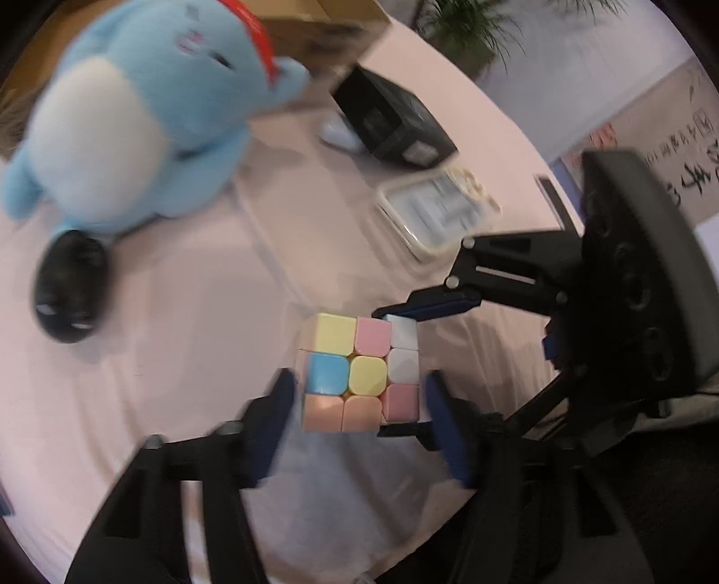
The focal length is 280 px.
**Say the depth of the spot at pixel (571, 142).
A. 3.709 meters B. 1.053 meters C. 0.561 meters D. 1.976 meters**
B

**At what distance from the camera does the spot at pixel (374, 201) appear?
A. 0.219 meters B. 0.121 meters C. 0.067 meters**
A

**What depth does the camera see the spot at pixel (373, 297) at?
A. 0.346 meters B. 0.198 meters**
B

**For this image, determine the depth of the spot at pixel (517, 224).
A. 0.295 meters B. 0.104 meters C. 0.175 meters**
A

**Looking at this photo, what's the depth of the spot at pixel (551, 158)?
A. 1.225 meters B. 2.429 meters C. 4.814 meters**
A

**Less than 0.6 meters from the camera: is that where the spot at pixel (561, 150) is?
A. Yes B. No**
B

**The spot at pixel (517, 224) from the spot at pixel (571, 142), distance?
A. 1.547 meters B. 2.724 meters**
A

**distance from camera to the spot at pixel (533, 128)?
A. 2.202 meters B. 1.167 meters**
B

